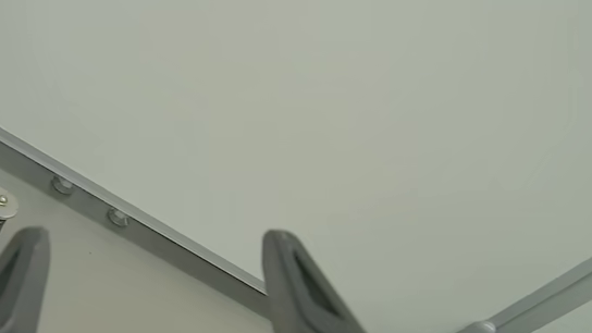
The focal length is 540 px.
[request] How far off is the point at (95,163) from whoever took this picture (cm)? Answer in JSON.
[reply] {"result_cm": 68.5}
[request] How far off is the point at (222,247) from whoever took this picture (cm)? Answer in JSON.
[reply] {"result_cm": 78.6}
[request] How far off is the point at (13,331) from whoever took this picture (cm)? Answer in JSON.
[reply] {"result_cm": 7.2}
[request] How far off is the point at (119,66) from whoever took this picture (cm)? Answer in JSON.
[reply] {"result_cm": 61.6}
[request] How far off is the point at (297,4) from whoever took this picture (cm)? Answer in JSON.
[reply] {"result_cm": 60.6}
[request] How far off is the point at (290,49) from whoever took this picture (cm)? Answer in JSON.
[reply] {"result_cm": 63.3}
